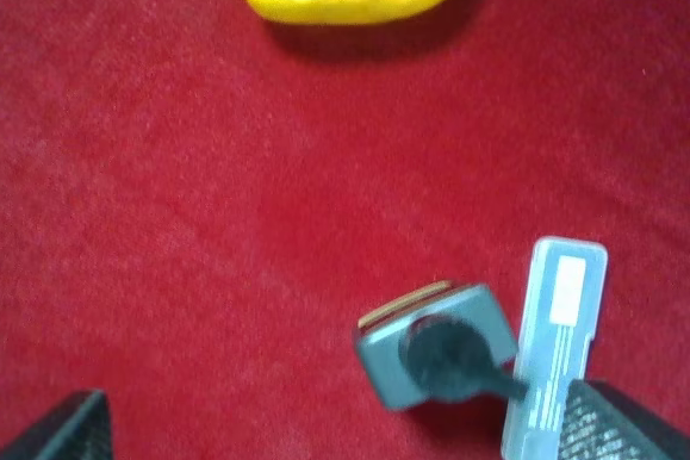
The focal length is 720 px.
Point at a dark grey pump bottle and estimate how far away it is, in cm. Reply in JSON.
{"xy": [433, 347], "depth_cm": 26.8}
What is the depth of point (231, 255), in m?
0.408
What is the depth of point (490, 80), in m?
0.402
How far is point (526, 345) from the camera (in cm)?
38.8
